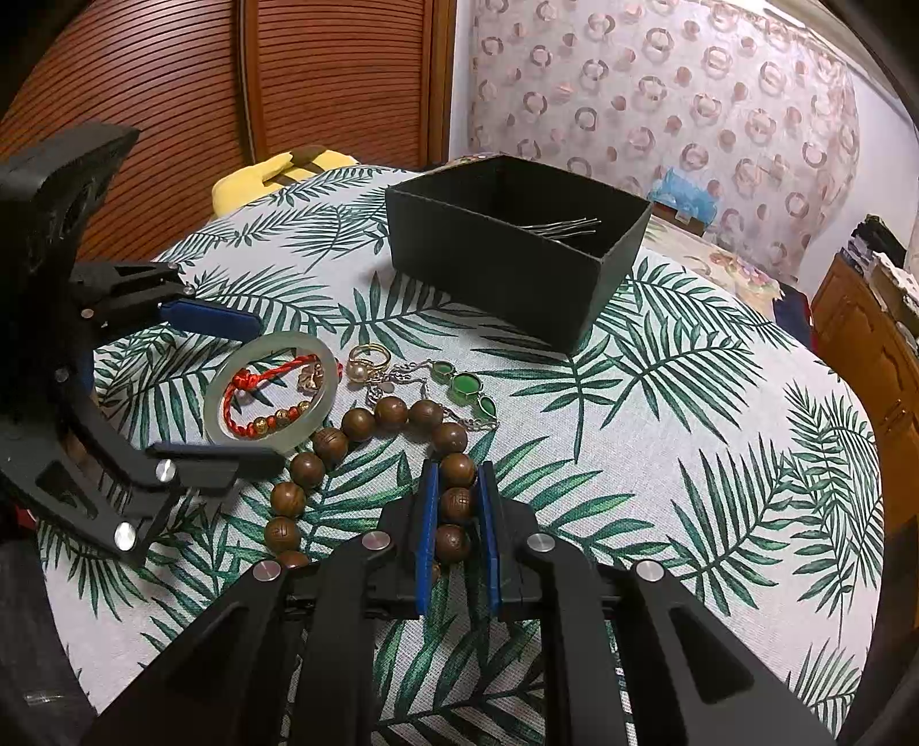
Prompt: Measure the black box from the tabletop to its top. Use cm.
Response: It stands 5.6cm high.

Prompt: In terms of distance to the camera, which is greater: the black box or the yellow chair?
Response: The yellow chair, it's more distant.

